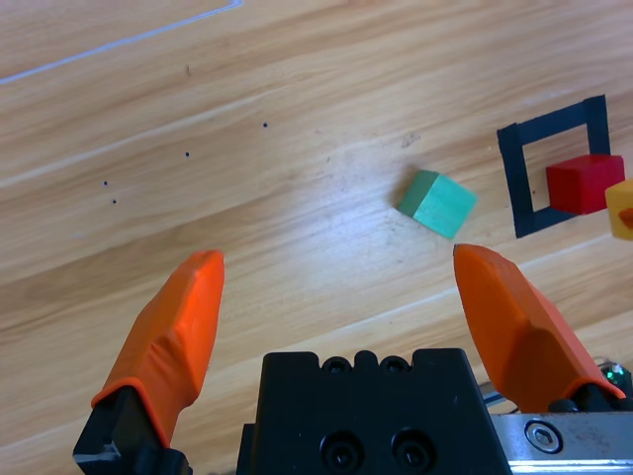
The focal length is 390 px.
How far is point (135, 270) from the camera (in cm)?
33.1
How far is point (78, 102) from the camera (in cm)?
29.5
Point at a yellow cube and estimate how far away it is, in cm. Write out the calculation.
Position in the image: (620, 193)
Endpoints: (619, 183), (619, 237)
Size in pixels = 237 − 183 = 54 px
Physical size ≈ 4.0 cm
Distance from the camera = focal length × physical size ÷ size in pixels = 390 × 4.0 ÷ 54 = 28.9 cm
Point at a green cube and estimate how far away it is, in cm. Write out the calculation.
Position in the image: (436, 202)
Endpoints: (410, 187), (466, 218)
Size in pixels = √((466 − 410)² + (218 − 187)²) = 64 px
Physical size ≈ 5.1 cm
Distance from the camera = focal length × physical size ÷ size in pixels = 390 × 5.1 ÷ 64 = 31.1 cm
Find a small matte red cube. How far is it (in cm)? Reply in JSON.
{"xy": [579, 182], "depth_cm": 31.4}
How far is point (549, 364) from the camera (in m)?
0.09
